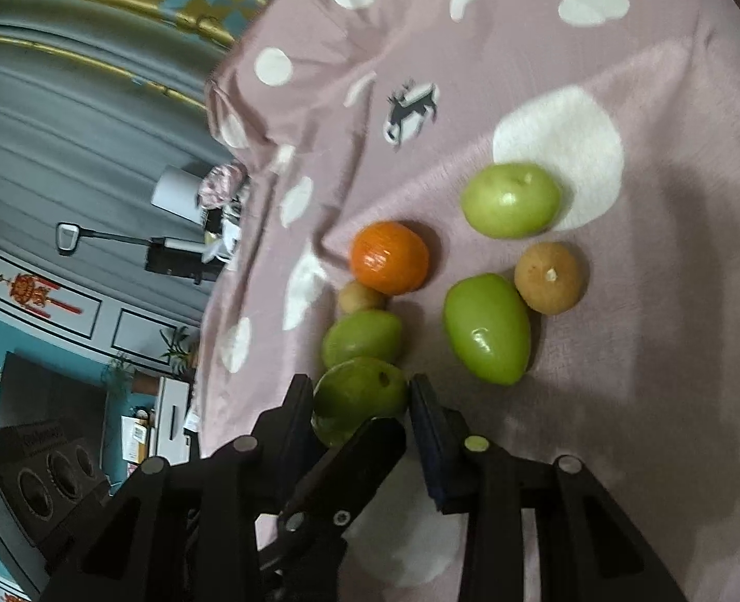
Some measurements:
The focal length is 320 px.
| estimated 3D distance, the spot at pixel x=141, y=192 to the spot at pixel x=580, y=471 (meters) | 1.560 |
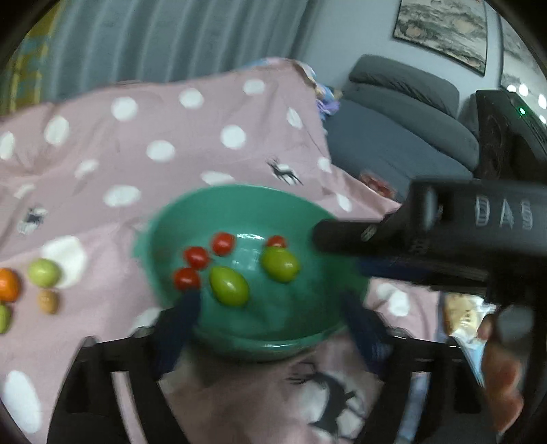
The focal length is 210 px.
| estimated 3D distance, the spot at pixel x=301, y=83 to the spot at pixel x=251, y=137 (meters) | 0.268 |
